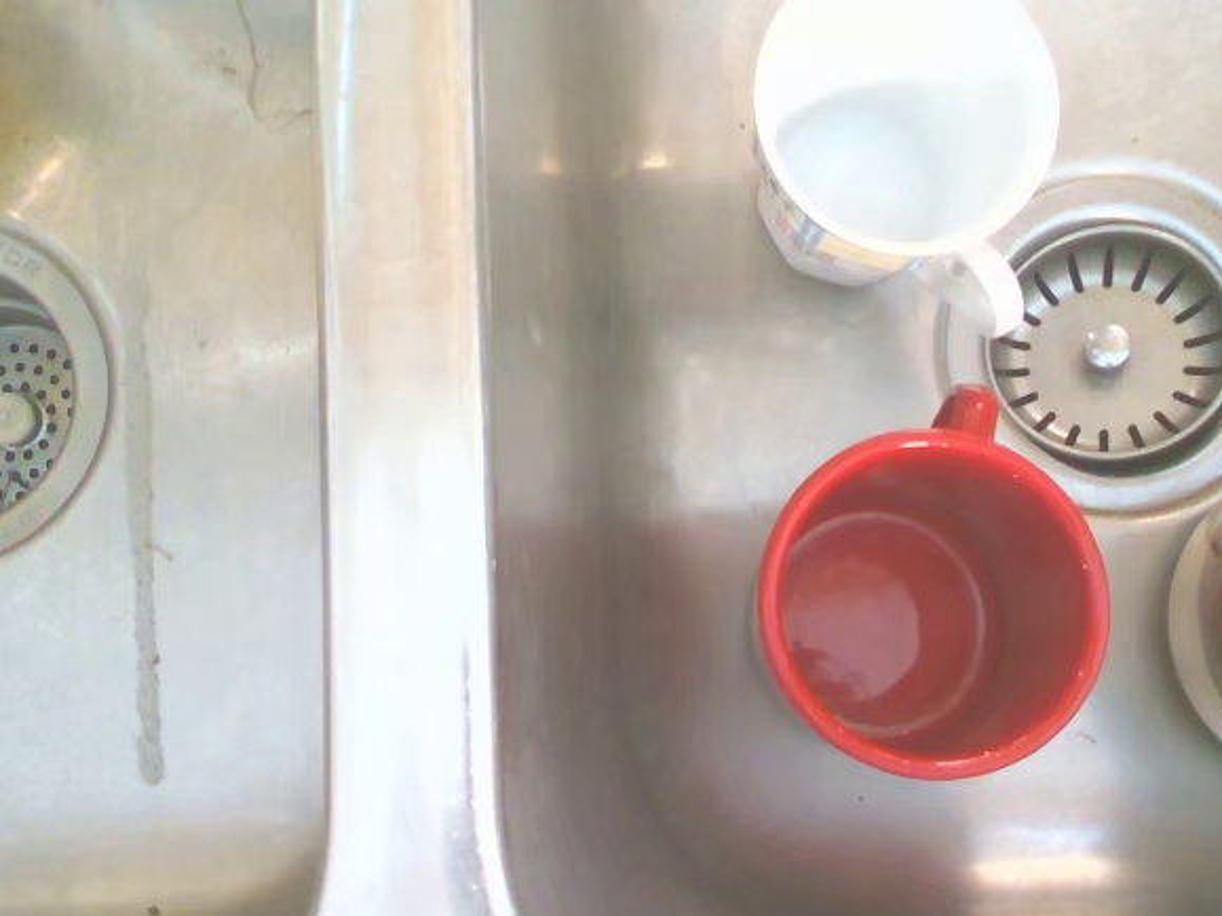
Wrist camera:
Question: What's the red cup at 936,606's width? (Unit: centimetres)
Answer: 9 centimetres

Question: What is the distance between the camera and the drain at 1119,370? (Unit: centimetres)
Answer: 42 centimetres

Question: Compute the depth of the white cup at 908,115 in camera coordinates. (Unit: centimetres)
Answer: 40 centimetres

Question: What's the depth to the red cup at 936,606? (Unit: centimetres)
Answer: 41 centimetres

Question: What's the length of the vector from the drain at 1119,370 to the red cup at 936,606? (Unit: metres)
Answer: 0.10 metres

